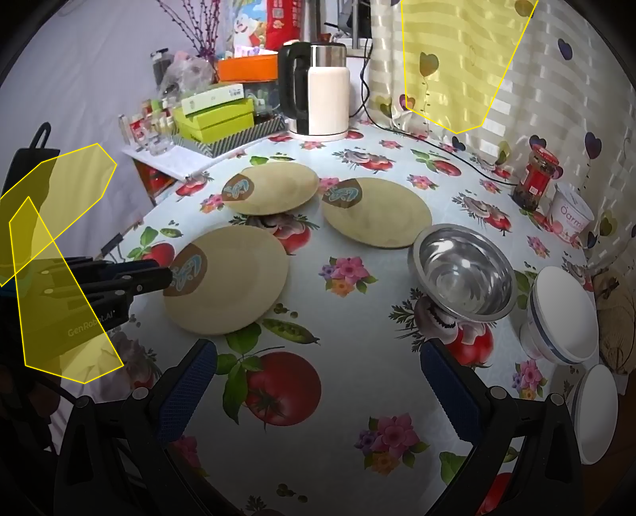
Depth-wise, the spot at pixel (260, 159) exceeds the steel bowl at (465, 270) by 19.0 cm.
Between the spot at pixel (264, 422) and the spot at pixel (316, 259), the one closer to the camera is the spot at pixel (264, 422).
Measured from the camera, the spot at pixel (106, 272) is 13.9 cm away.
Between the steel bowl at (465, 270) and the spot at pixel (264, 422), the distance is 26.8 cm.
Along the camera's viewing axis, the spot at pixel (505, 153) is 40.8 cm out.
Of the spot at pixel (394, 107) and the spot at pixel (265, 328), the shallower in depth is the spot at pixel (265, 328).
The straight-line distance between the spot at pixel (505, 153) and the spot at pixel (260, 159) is 57.1 cm.
